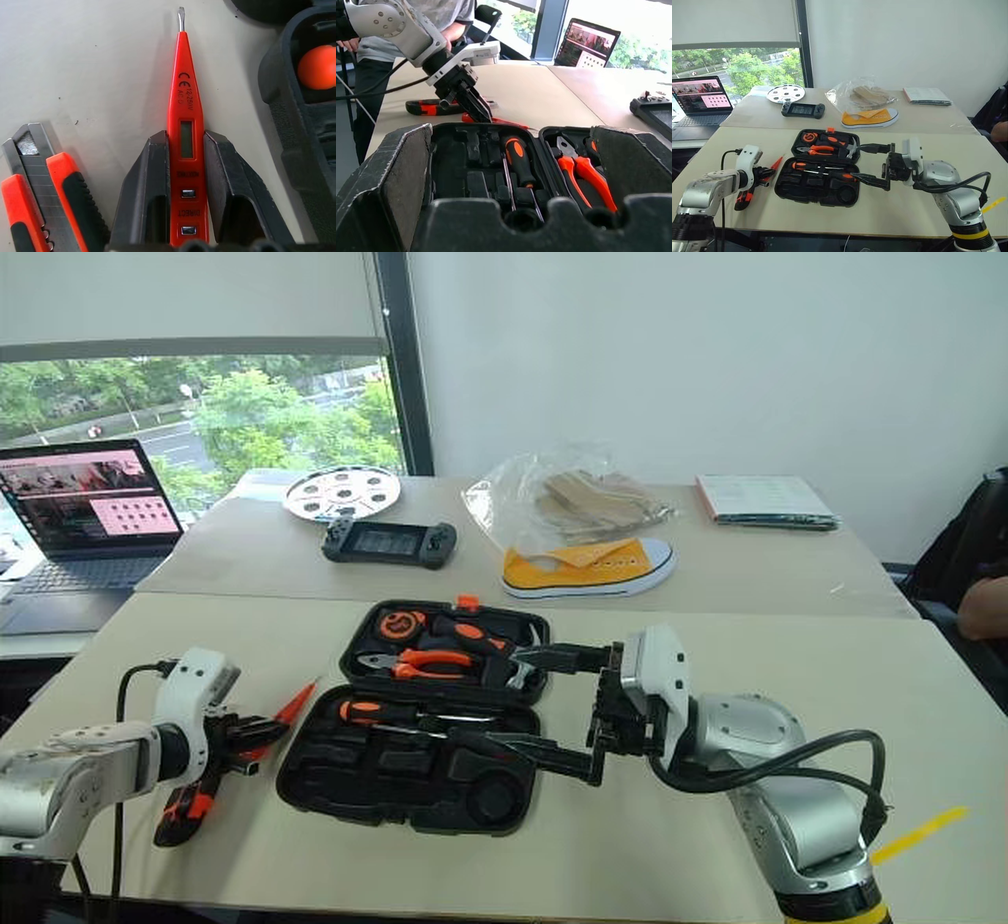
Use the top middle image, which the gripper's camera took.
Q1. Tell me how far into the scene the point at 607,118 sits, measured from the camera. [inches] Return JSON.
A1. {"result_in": 19.7}

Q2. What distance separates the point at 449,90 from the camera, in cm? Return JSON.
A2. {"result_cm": 38.0}

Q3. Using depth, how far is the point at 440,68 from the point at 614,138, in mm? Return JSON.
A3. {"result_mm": 317}

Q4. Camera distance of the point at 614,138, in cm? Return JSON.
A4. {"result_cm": 8.8}

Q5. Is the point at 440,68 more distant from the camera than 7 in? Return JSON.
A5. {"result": true}

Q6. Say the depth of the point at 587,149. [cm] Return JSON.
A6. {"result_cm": 35.6}

